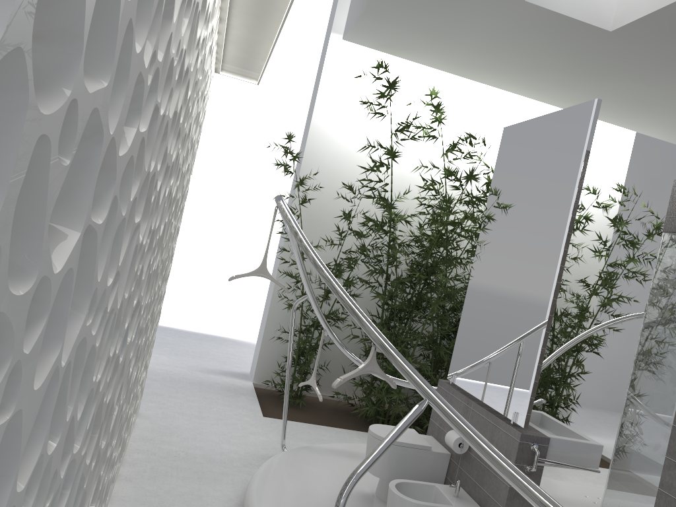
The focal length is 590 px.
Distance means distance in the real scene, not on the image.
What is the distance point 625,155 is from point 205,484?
7.06m

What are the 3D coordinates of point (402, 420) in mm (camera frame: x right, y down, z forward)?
(255, 663, 2318)

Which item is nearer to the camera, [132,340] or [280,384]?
[132,340]

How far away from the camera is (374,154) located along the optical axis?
7.34 metres

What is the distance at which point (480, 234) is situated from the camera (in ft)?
14.7

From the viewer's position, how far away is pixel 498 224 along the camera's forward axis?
13.9 ft

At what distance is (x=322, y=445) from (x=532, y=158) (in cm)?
288

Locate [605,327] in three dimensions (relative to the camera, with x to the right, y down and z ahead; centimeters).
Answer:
(264, 73, 579)

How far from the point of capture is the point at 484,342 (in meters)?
4.08

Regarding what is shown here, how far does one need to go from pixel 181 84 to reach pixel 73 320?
47.9 inches

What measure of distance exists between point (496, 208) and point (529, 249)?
0.64m

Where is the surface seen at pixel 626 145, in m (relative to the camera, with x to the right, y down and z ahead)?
(4.02, -1.50, 8.16)

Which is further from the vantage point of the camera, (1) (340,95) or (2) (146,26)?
(1) (340,95)

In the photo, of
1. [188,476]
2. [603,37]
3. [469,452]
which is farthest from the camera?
[603,37]

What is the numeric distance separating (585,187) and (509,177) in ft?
12.4

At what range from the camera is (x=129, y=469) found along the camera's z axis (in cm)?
405

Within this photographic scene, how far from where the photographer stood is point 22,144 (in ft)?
1.75

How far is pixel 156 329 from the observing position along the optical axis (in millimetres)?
4928

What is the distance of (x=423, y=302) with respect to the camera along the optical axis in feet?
22.8

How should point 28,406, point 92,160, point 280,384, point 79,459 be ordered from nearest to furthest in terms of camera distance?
point 28,406 < point 92,160 < point 79,459 < point 280,384

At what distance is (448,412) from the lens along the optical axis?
2.27 meters

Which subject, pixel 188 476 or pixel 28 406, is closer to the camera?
pixel 28 406

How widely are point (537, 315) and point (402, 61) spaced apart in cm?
474
